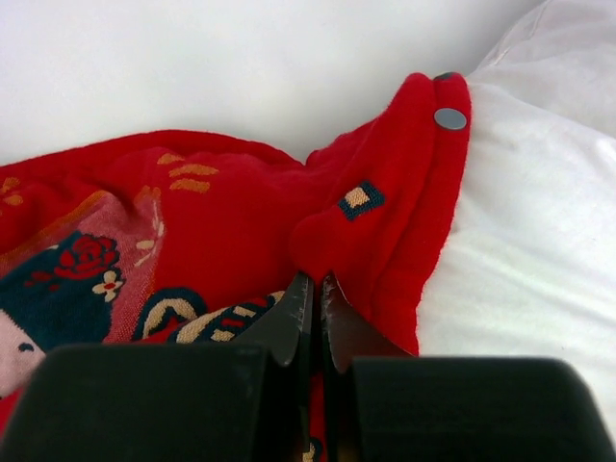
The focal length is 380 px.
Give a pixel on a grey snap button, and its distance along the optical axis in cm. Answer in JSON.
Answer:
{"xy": [449, 117], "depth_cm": 16.6}

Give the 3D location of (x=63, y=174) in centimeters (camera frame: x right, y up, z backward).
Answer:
(-18.4, 4.2, -27.4)

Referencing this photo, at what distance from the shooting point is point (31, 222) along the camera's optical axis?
0.248 m

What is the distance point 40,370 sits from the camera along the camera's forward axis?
3.4 cm

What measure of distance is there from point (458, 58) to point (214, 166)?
24.2 centimetres

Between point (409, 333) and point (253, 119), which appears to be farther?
point (253, 119)

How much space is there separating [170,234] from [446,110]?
151mm

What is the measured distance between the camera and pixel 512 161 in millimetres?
164

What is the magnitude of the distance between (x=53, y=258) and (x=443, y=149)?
23.2cm

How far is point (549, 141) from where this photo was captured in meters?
0.166

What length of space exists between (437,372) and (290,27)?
13.62 inches

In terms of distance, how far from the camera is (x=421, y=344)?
147 millimetres

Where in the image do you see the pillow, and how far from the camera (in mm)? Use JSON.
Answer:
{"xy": [539, 250], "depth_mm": 155}

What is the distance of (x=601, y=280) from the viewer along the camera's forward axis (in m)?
0.152

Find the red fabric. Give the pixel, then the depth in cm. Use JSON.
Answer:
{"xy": [222, 213], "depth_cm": 20.0}

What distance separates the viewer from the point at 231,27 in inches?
12.49

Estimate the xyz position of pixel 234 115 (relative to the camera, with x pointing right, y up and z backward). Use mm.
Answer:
(-65, 95, -309)

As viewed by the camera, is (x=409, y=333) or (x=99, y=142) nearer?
(x=409, y=333)

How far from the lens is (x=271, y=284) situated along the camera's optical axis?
0.572ft
